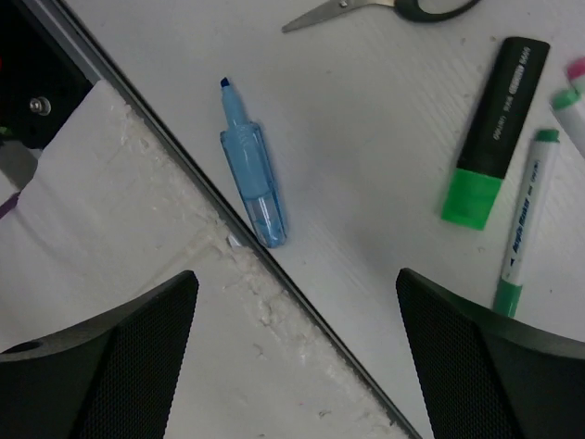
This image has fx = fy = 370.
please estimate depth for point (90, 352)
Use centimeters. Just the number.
7.3

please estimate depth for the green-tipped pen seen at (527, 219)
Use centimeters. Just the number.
21.0

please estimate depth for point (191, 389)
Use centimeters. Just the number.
29.8

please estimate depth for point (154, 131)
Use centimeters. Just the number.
25.4

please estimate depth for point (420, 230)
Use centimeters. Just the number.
23.2

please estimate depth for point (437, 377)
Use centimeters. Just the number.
10.3

